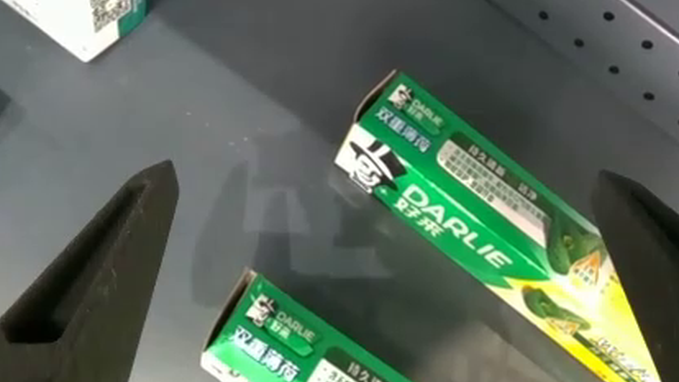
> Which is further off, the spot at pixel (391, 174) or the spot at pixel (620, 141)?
The spot at pixel (620, 141) is more distant.
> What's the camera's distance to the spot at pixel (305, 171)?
About 25.5 cm.
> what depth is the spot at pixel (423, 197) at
22.6 cm, roughly.
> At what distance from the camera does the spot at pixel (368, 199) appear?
About 25.6 cm from the camera.
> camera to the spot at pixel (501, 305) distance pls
Somewhere near 25.4 cm.
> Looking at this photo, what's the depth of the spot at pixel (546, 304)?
The depth is 23.2 cm.
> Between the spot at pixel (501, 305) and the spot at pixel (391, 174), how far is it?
About 8.7 cm apart.
